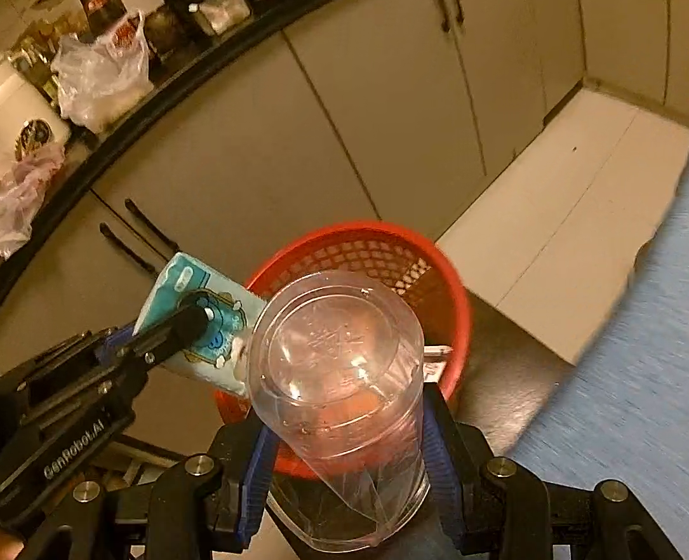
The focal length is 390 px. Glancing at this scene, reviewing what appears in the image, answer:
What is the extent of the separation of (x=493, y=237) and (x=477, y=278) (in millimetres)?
144

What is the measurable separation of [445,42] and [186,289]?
0.840m

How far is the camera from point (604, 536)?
5.0cm

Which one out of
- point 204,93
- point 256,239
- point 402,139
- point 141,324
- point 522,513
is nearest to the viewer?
point 522,513

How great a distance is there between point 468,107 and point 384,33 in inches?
13.99

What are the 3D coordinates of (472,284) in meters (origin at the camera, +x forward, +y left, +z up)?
(1.013, -0.345, -0.012)

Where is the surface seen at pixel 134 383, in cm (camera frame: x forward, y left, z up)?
(14.8, 9.2, -4.5)

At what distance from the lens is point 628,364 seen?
131 mm

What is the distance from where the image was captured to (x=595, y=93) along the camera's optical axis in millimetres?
1217

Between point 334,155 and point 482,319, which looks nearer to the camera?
point 482,319

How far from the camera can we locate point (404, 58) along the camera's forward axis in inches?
27.88

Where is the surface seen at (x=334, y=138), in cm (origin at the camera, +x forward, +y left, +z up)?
(71.9, 2.0, 27.5)

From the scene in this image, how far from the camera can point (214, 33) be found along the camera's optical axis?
531 mm

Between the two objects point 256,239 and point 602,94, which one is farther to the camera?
point 602,94

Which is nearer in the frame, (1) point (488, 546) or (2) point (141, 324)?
(1) point (488, 546)

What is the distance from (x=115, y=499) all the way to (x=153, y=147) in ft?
1.881

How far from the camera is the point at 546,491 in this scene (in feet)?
0.212

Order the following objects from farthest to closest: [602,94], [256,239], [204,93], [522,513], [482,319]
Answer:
1. [602,94]
2. [256,239]
3. [204,93]
4. [482,319]
5. [522,513]

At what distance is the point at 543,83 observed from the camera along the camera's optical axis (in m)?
1.061

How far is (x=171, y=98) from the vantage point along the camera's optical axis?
1.615 feet

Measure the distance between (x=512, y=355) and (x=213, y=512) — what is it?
38.5 cm

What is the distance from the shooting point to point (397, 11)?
636 mm

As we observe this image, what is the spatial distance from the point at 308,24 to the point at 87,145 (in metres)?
0.414
